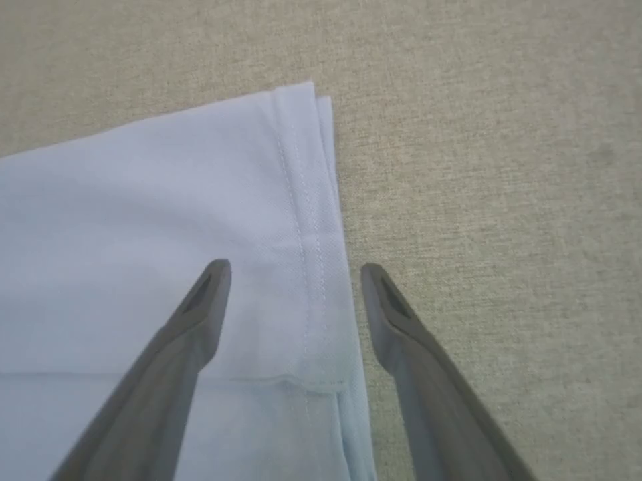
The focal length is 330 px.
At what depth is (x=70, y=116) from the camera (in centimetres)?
16.4

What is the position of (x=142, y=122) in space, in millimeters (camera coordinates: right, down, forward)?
(-86, -57, 149)

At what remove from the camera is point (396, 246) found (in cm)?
13.5

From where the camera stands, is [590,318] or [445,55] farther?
[445,55]

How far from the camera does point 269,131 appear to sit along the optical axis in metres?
0.136

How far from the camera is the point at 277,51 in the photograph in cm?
16.1

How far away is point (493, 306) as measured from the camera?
13.0 centimetres

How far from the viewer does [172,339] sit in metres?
0.072

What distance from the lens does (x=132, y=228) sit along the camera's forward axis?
141mm

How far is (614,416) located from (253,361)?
0.129m

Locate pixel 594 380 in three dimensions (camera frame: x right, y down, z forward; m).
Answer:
(0.095, 0.049, 0.123)

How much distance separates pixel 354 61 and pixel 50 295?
179 millimetres

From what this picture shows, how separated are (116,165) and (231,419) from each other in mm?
124

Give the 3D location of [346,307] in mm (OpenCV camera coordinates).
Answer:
(9, 25, 125)

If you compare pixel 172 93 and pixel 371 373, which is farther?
pixel 172 93

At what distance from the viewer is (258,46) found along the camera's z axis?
162mm

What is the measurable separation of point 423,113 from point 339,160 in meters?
0.041

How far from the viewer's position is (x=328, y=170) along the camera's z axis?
13.3cm

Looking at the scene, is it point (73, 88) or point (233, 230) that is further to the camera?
point (73, 88)

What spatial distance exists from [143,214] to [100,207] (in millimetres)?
24

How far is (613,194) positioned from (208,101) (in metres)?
0.175
